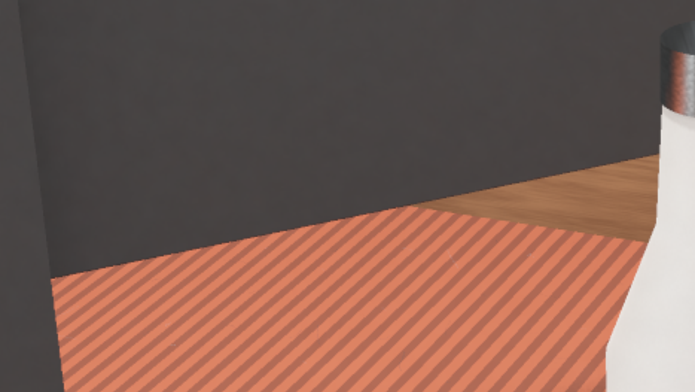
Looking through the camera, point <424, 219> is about 102 cm away.
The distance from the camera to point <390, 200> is 72 cm.
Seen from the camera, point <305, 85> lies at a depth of 70 cm.
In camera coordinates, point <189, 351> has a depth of 91 cm.
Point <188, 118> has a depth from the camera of 69 cm.
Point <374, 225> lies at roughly 102 cm from the camera.
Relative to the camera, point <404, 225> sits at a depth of 102 cm.
